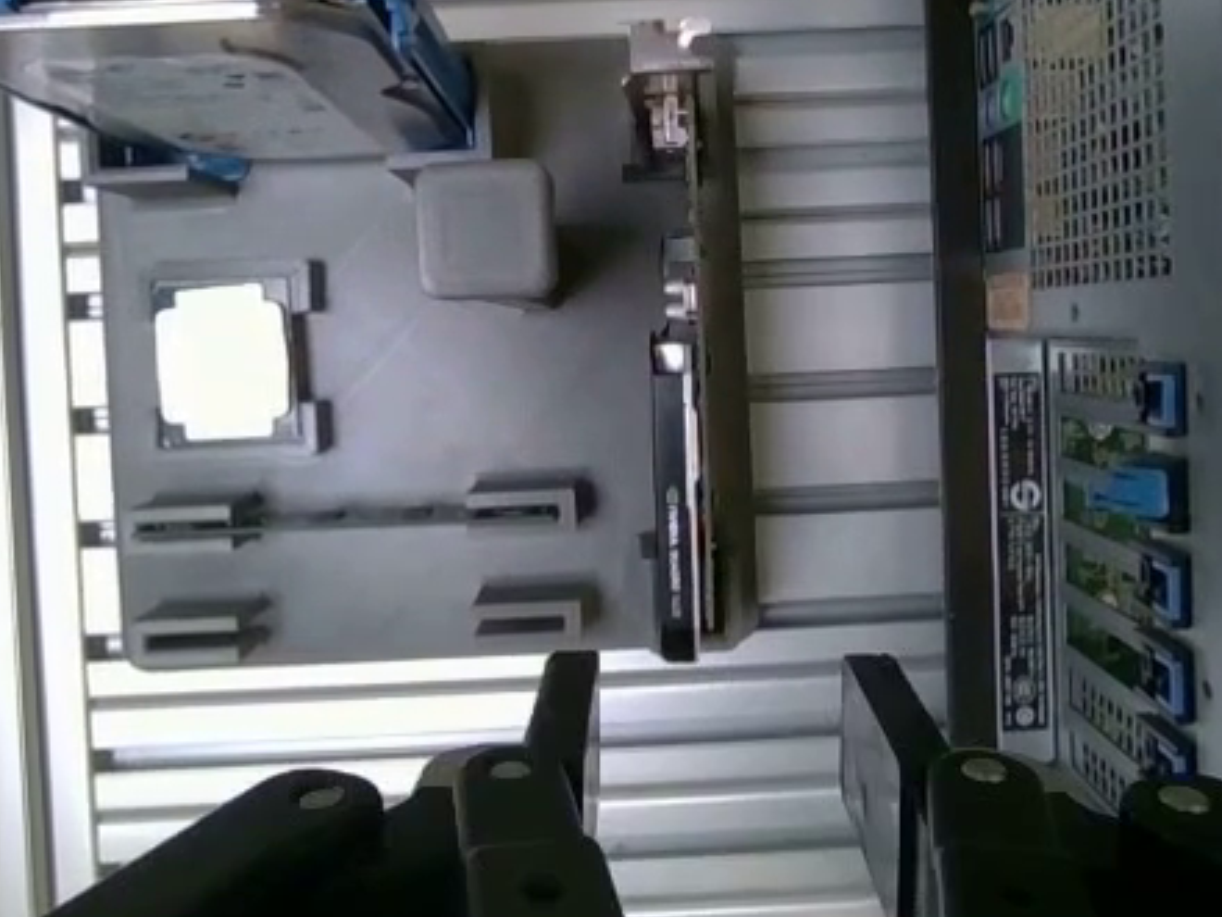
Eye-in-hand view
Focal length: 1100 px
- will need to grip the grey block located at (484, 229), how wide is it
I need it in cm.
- 2.9 cm.
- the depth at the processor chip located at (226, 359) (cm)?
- 35.5 cm.
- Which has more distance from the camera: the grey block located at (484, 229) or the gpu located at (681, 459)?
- The gpu.
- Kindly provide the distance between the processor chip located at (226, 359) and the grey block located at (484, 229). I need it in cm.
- 16.1 cm.
